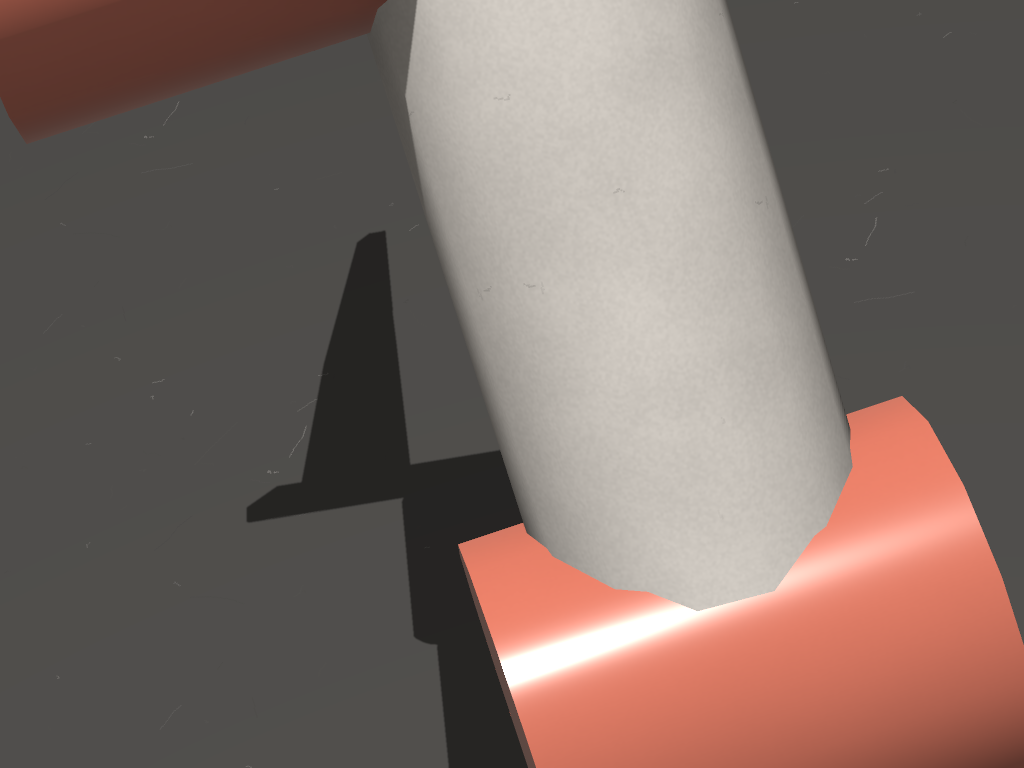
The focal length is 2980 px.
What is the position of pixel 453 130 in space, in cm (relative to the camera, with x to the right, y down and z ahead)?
(-0.9, -3.7, 43.5)

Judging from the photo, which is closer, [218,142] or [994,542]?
[994,542]

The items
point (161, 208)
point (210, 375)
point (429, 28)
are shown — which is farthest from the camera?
point (161, 208)

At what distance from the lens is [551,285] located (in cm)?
43.6

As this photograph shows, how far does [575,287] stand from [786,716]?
0.07 meters

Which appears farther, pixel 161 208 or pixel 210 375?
pixel 161 208

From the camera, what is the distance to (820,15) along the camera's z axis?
3.082ft

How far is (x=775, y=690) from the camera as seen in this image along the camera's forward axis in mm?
443

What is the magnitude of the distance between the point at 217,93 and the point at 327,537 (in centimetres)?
21.9

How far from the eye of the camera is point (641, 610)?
1.467 feet

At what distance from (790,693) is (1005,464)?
1.140 ft

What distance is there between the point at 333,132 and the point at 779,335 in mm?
517

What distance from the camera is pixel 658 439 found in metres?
0.44

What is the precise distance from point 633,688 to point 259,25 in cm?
11.2

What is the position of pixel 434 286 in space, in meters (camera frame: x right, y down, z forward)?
(-0.023, -0.029, 0.881)

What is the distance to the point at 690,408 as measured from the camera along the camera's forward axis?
439 mm

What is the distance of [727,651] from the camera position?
44.4 centimetres

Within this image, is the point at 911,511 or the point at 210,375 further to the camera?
the point at 210,375

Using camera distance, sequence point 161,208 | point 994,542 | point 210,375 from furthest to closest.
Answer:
point 161,208
point 210,375
point 994,542

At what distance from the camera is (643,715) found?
442mm

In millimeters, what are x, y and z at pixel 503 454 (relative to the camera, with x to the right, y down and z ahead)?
(-1, 11, 464)

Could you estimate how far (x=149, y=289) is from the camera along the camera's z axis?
908mm

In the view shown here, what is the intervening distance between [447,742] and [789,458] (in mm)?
317
